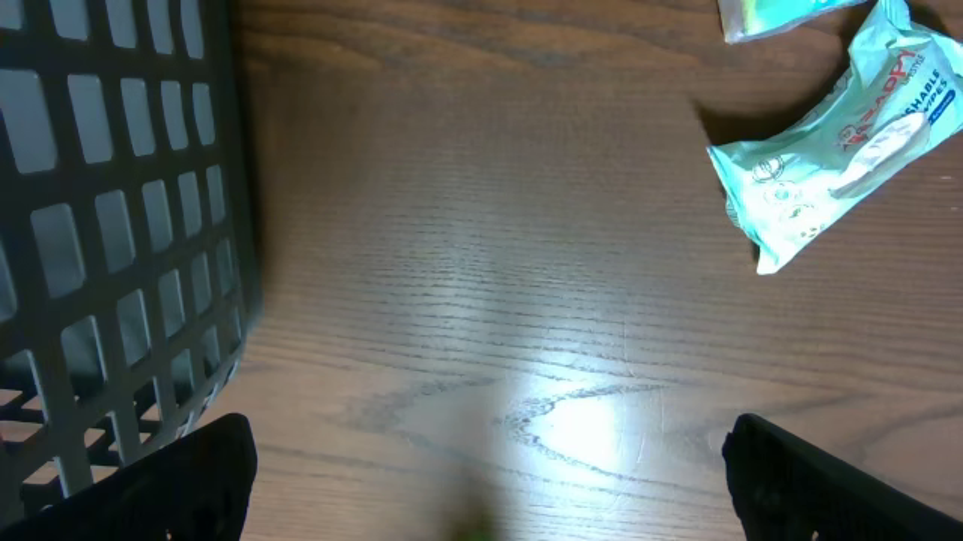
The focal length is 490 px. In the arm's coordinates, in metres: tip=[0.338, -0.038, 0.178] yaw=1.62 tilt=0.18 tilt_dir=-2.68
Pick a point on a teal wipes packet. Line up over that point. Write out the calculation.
Teal wipes packet: at (798, 178)
Going straight down, the gripper lands at: (508, 235)
Offset right in the picture ≈ 0.129 m
Offset up in the picture ≈ 0.039 m
Picture right, in the arm's axes = (cos(yaw), sin(yaw)) = (cos(1.62), sin(1.62)) = (-0.049, 0.999)
Picture up, in the arm's axes = (-sin(yaw), cos(yaw)) = (-0.999, -0.049)
Move = offset right × picture right + offset up × picture up = 0.129 × (-0.049, 0.999) + 0.039 × (-0.999, -0.049) = (-0.045, 0.127) m
New position = tip + move = (0.338, -0.038) + (-0.045, 0.127) = (0.293, 0.089) m
Length of the move = √((-0.045)² + 0.127²) = 0.135 m
Lined up to begin with (within 0.02 m)? 0.135 ≥ 0.02, so no
